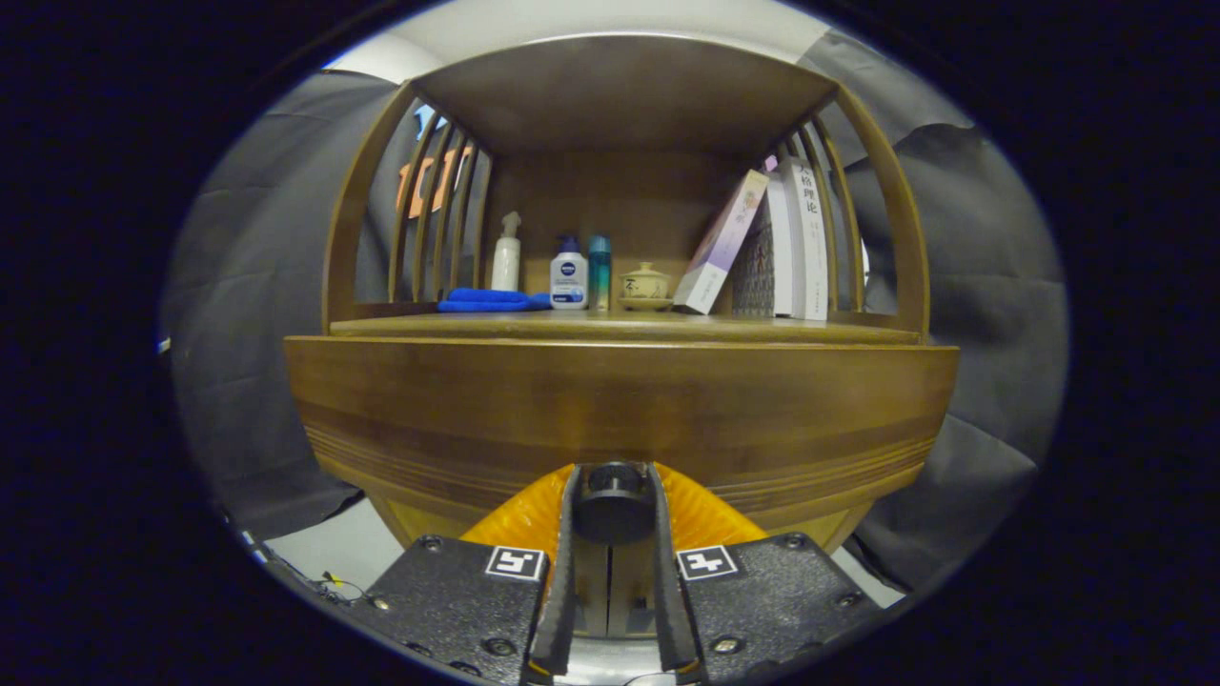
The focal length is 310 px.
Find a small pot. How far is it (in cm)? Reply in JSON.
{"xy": [645, 284], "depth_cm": 43.8}
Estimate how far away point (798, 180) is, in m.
0.299
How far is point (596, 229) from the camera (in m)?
0.507
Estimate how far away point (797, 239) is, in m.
0.329
